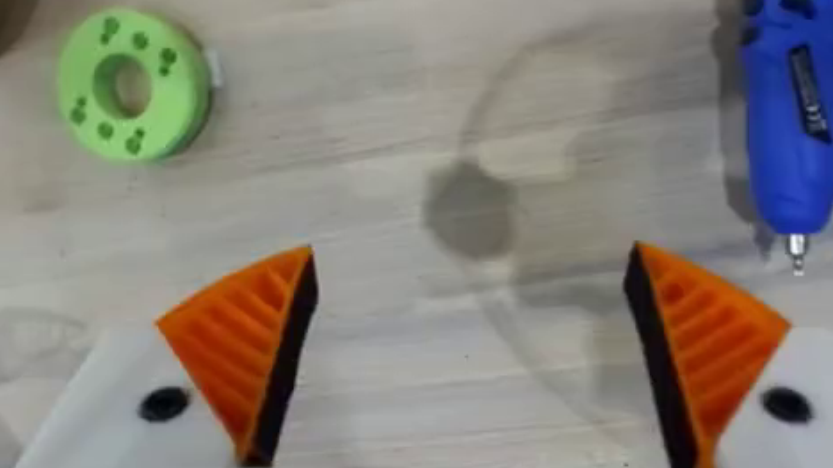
In this image, is the green disc at [123, 45] narrower than 1.6 in? (yes/no)
No.
